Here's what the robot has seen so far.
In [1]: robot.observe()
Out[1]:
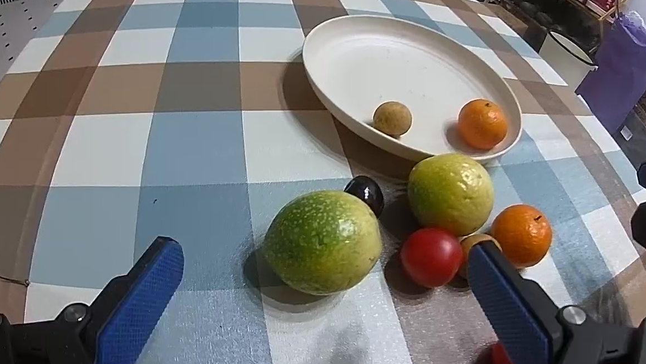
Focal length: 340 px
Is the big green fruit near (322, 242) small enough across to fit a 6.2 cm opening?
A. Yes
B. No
A
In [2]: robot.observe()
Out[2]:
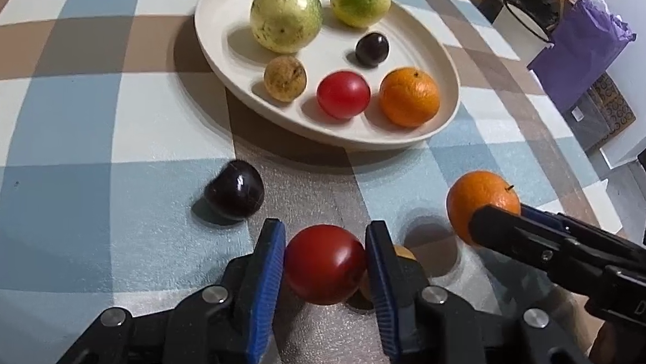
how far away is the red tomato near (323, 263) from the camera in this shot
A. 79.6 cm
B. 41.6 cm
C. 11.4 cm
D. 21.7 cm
C
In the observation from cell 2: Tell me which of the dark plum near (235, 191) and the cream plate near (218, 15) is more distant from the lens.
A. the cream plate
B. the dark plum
A
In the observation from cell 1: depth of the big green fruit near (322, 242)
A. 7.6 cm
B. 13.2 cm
B
